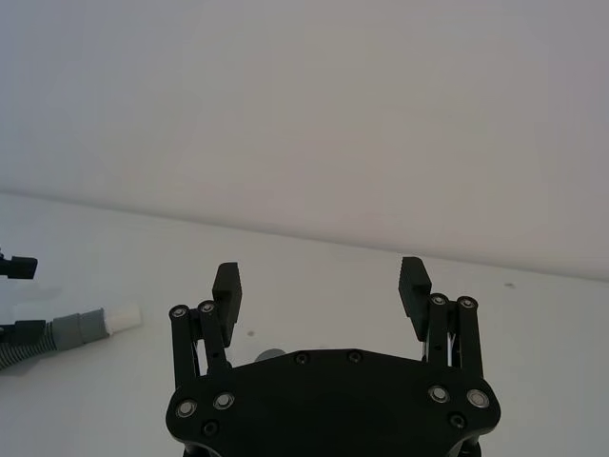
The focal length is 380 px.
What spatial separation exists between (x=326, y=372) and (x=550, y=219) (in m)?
0.41

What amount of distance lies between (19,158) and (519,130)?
66.7cm

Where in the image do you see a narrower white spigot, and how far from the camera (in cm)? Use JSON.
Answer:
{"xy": [123, 316], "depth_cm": 34.8}

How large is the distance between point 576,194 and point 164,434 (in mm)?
456

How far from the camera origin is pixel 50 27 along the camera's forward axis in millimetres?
439

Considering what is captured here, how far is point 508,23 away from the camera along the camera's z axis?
34.2 cm

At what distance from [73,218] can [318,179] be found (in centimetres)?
34.7

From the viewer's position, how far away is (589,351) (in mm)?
339

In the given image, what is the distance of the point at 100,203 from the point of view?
56.6 centimetres

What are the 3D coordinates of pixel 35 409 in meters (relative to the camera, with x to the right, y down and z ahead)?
(-0.202, 0.135, 0.276)

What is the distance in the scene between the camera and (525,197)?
416mm

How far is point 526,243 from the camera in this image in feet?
1.44

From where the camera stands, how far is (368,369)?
0.364ft

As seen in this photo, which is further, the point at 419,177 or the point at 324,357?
the point at 419,177

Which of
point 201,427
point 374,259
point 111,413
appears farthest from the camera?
point 374,259

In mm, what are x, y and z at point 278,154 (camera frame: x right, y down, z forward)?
(-35, -91, 463)

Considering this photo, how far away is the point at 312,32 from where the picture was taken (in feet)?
1.26
